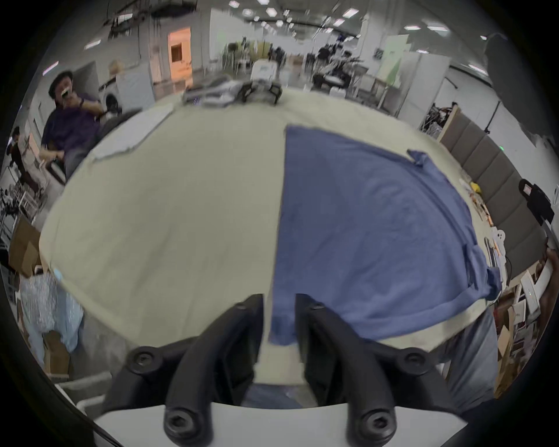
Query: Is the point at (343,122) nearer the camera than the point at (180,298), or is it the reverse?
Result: The point at (180,298).
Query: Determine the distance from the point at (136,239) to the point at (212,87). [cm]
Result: Around 59 cm.
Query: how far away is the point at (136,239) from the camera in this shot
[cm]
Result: Around 17 cm.
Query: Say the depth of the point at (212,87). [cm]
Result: Around 43 cm.
